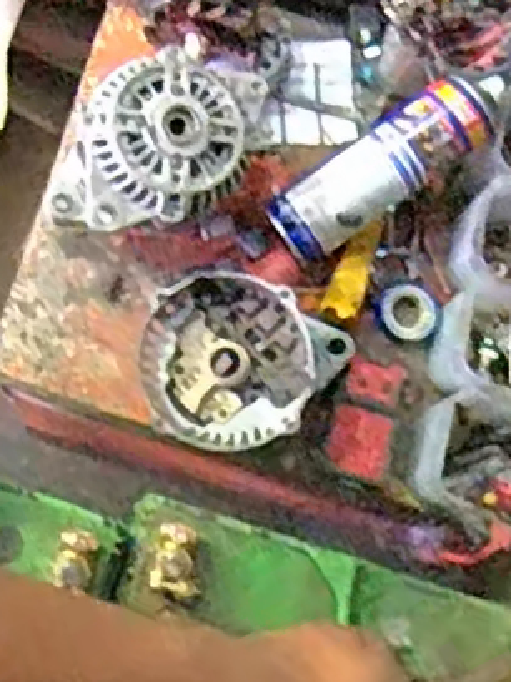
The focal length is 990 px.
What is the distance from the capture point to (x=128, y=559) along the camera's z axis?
711mm

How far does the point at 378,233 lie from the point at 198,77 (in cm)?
21.5

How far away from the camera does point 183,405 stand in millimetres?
844

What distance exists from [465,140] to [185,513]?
1.291ft

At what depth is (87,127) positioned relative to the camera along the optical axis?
2.554ft

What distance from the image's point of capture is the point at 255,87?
0.835 m

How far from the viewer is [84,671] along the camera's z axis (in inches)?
17.64

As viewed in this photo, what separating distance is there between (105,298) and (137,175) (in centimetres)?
15.4

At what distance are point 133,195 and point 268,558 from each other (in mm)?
286

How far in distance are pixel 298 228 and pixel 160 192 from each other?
0.447ft

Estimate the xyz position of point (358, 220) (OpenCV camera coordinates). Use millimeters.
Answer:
(88, -106, 866)

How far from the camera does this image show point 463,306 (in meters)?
0.869

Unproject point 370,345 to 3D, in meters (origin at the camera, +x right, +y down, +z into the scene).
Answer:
(0.099, 0.000, 0.902)

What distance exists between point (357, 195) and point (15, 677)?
0.536m

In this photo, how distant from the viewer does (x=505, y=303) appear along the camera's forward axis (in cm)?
87.6

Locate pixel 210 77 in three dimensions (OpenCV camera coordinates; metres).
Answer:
(-0.036, -0.221, 0.808)

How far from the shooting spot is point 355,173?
0.855 meters

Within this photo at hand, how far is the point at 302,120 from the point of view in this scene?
94.7 cm
